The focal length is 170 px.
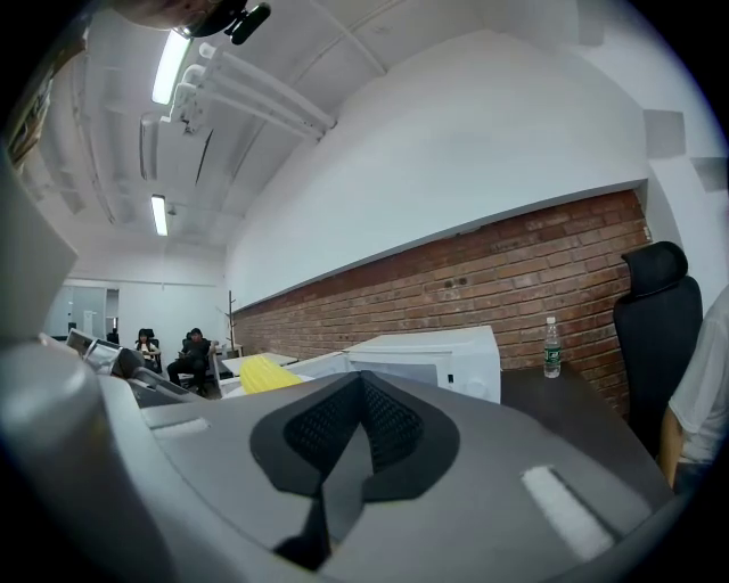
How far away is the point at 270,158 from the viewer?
1.678 meters

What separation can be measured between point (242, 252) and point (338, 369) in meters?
2.912

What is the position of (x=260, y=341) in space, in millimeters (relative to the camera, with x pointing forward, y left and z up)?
(2201, 1524, -763)

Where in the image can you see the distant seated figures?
(188, 355)

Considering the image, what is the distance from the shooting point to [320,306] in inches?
54.17

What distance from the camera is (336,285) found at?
4.161ft

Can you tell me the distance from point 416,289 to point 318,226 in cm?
84.3

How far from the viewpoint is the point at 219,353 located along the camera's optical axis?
8.190 ft

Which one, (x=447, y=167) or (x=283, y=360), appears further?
(x=283, y=360)

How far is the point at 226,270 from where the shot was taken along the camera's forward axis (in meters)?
3.312

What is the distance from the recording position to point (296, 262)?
1381mm

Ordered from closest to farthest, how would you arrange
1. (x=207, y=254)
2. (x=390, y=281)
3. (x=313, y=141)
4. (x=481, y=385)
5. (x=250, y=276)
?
(x=481, y=385), (x=390, y=281), (x=313, y=141), (x=250, y=276), (x=207, y=254)

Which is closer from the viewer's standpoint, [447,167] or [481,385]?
[481,385]

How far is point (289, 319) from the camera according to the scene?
1672 mm

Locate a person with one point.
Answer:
[698,399]

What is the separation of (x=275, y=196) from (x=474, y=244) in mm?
2102

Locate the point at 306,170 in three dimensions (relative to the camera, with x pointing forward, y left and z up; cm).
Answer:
(138.2, 55.2, 110.3)

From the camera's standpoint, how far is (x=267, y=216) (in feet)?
6.114

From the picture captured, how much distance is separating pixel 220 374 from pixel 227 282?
1894mm
